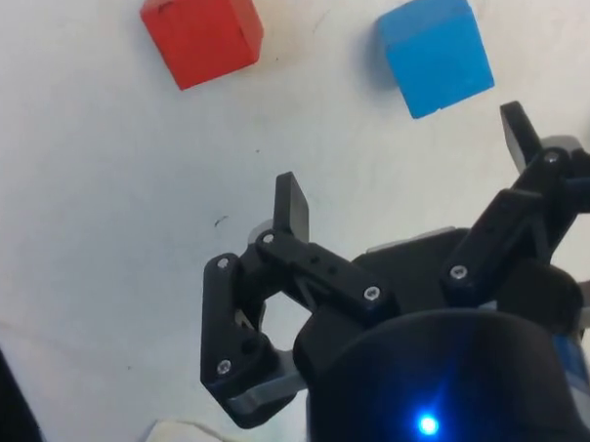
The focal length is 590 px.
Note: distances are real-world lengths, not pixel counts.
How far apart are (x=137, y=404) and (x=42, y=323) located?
0.460 feet

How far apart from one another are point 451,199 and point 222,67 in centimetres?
20.9

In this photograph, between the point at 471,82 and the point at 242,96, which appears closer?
the point at 471,82

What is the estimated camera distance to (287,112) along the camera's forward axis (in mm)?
413

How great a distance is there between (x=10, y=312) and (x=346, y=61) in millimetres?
381

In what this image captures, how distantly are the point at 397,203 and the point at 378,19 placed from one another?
14.3 centimetres

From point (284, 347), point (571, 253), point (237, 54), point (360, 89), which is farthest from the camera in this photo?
point (284, 347)

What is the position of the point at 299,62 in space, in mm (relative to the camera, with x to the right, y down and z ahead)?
(3, -103, 391)

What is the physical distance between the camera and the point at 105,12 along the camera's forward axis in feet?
1.23

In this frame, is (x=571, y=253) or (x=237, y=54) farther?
(x=571, y=253)

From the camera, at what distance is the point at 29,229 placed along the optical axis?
1.593ft

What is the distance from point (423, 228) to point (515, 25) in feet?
0.54

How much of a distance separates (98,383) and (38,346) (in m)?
0.07

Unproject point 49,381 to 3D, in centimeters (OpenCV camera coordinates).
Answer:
(-24.9, 16.3, 60.8)

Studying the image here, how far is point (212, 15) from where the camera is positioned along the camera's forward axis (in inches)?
12.70

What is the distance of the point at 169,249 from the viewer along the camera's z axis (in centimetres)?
49.3

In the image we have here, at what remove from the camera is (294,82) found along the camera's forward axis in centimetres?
39.9

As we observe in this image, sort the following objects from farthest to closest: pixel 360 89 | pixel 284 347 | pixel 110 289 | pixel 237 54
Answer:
pixel 284 347, pixel 110 289, pixel 360 89, pixel 237 54

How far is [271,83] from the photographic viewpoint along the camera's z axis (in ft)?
1.31

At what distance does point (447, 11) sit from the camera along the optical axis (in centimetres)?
33.0

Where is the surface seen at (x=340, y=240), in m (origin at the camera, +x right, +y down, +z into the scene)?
(0.037, 0.016, 0.482)

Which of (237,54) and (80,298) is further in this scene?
(80,298)

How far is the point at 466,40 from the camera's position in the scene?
1.069 feet
